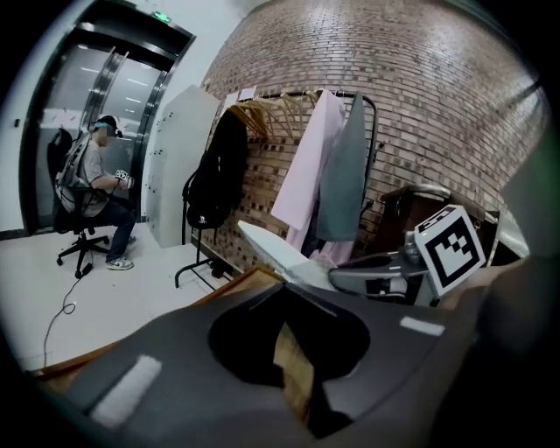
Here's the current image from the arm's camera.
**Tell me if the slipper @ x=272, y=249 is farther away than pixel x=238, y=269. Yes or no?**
No.

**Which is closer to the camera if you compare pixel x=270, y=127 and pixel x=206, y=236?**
Pixel x=270, y=127 is in front.

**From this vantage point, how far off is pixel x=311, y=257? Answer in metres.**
It's about 0.524 metres away.

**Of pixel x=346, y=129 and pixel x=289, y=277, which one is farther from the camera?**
It's pixel x=346, y=129.

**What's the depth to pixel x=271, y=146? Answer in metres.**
0.952 metres from the camera.

